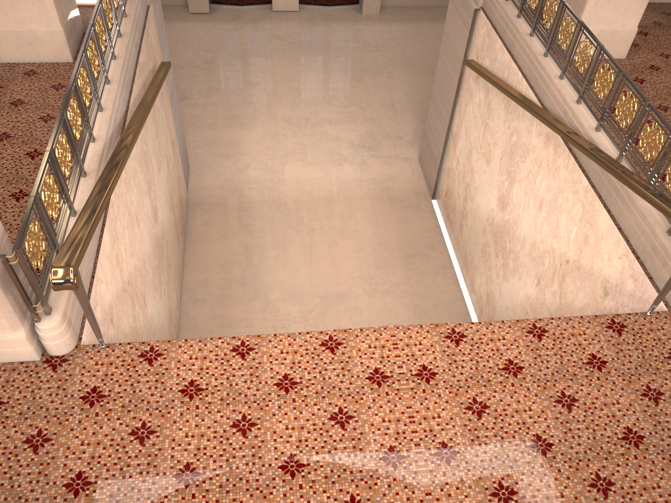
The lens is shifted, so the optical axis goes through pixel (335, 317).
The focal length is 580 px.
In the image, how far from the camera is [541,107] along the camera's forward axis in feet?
18.0

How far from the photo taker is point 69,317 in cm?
354

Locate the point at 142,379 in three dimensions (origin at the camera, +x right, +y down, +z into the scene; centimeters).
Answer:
(-117, 37, 349)

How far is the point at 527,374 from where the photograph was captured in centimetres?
366

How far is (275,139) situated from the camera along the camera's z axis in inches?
404

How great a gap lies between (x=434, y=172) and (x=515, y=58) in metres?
2.90

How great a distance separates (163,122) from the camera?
23.6 ft

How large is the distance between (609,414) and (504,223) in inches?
145

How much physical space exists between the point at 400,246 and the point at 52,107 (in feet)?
16.4

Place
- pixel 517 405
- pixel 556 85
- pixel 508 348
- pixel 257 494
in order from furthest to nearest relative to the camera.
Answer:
pixel 556 85 > pixel 508 348 > pixel 517 405 > pixel 257 494

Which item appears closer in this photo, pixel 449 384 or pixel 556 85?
pixel 449 384

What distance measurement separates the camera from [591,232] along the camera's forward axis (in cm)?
497

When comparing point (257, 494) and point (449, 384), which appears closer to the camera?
point (257, 494)

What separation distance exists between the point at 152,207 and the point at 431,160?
4.88 m

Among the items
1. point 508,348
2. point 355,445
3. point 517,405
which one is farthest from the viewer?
point 508,348

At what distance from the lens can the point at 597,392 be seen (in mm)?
3598

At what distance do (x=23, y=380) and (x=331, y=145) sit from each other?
25.6 feet

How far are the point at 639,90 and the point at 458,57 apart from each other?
3838 millimetres

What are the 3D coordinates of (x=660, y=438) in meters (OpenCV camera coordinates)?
(1.92, 0.71, 3.41)

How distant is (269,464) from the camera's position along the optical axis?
3185 millimetres

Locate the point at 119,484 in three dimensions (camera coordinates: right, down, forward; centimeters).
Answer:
(-115, 89, 307)

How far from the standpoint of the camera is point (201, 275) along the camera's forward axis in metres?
8.10

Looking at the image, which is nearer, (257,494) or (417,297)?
(257,494)
